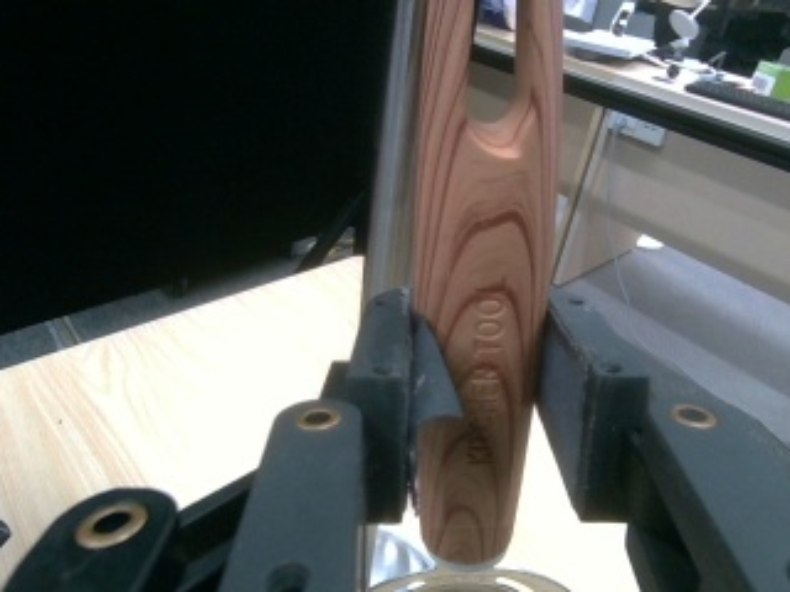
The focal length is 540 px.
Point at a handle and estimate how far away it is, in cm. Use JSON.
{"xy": [487, 161], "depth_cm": 8.3}
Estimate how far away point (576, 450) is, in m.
0.079
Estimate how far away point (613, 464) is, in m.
0.077
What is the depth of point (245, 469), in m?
0.434
